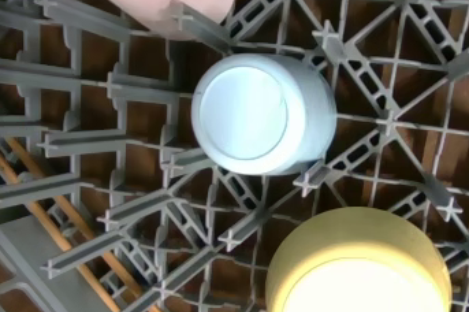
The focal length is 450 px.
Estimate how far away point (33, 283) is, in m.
0.315
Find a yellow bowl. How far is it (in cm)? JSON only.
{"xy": [360, 292], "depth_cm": 23.9}
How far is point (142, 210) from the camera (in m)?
0.322
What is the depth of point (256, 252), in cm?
32.5
